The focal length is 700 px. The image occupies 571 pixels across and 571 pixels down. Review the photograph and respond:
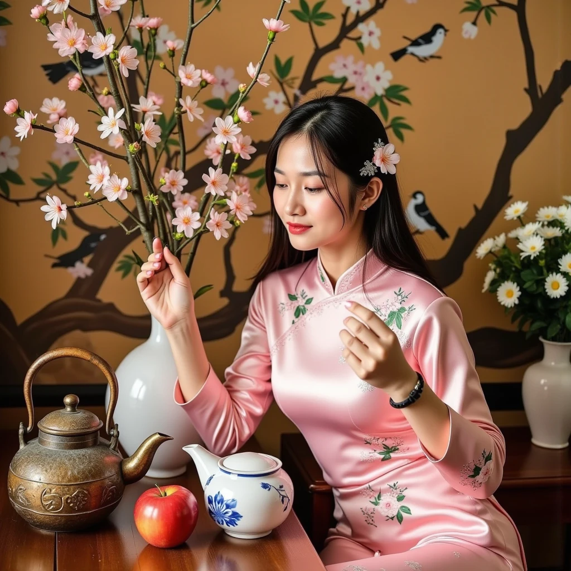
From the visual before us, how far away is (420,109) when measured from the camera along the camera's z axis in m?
2.13

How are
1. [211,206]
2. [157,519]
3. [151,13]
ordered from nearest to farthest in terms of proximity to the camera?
[157,519], [211,206], [151,13]

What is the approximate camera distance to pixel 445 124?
2154 millimetres

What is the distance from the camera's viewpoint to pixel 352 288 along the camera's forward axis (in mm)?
1696

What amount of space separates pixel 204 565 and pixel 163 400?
49 centimetres

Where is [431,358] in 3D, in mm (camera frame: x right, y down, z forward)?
(321, 160, 1536)

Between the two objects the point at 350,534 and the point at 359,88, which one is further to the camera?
the point at 359,88

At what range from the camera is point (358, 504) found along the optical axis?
1657mm

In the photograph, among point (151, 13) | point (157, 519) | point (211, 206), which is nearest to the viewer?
point (157, 519)

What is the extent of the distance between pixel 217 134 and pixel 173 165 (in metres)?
0.45

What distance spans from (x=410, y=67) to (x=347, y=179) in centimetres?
71

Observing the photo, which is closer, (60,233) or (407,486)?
(407,486)

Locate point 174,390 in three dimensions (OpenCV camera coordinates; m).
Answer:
(-0.26, 0.25, 1.65)

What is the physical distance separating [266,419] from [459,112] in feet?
3.66

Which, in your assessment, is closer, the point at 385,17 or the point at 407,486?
the point at 407,486

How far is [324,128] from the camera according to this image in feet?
5.14

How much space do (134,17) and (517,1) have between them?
116cm

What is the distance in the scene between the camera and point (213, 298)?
6.77 feet

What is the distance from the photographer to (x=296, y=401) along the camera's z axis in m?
1.68

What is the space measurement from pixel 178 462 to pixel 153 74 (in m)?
1.04

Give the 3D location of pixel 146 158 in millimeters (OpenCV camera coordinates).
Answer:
(-337, -307, 1693)

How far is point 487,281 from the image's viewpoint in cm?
212

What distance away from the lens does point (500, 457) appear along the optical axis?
1.51 m
